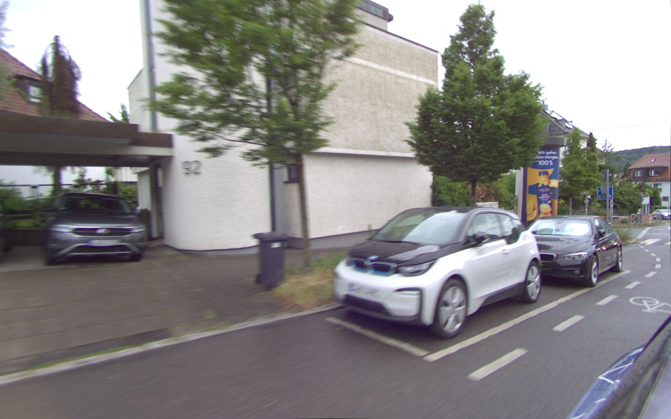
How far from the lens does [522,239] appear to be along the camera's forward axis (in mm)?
5659

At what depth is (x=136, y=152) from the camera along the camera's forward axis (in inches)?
339

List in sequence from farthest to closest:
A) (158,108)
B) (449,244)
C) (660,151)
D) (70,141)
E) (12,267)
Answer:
(660,151), (70,141), (12,267), (158,108), (449,244)

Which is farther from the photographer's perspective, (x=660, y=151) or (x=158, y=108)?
(x=660, y=151)

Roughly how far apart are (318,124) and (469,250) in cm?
266

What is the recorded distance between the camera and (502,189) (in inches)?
719

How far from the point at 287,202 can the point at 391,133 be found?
4.47 metres

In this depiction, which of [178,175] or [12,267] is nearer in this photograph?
[12,267]

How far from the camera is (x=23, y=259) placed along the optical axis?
24.8 feet

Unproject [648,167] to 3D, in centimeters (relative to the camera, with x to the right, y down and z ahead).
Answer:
(7029, -816, 7670)

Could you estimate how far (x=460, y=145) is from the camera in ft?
31.5

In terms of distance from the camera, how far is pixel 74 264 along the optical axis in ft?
23.5

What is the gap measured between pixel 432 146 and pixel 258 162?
548cm

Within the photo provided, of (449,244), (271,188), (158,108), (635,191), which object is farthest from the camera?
(635,191)

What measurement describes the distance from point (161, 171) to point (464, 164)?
8.68 m

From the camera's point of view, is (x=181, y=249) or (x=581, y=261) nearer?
(x=581, y=261)

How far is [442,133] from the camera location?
30.2ft

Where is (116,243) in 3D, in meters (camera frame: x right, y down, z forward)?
(-4.42, 0.75, 7.14)

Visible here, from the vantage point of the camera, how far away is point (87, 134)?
283 inches

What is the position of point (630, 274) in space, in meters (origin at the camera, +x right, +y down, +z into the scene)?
(7.19, 1.59, 8.31)

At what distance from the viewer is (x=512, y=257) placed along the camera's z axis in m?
5.21

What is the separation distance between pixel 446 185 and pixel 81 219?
12.5m

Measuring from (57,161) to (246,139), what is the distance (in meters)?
8.04
